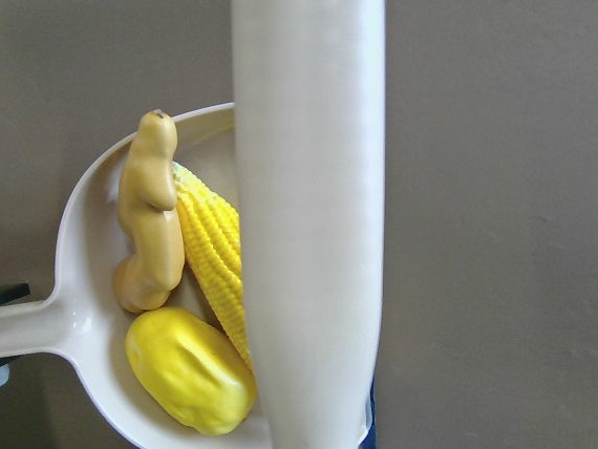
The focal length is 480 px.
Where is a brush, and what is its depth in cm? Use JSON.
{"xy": [315, 263], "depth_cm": 10.3}
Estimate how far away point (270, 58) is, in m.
0.103
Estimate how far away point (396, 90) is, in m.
0.286
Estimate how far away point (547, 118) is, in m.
0.278
